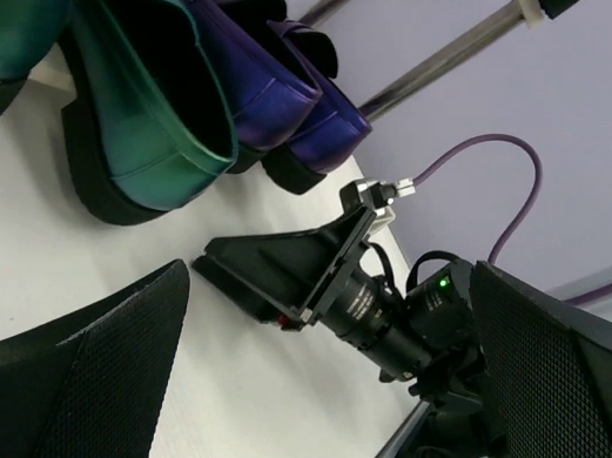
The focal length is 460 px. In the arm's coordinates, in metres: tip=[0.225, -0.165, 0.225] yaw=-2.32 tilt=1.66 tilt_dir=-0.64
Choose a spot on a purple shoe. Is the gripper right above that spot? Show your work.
Purple shoe: at (335, 128)
Going straight down, the gripper lands at: (17, 443)
Error right in the image ≈ 0.091 m
Error up in the image ≈ 0.271 m
Image right, in the arm's axes = (cos(yaw), sin(yaw)) = (cos(-2.32), sin(-2.32)) = (-0.681, -0.732)
Image up, in the arm's axes = (-sin(yaw), cos(yaw)) = (0.732, -0.681)
Move = error right × image right + error up × image up = 0.091 × (-0.681, -0.732) + 0.271 × (0.732, -0.681) = (0.136, -0.251) m
Target = tip + move = (0.225, -0.165) + (0.136, -0.251) = (0.361, -0.416) m
Distance to move = √(0.136² + (-0.251)²) = 0.285 m
Lined up (within 0.02 m)? 0.285 ≥ 0.02, so no
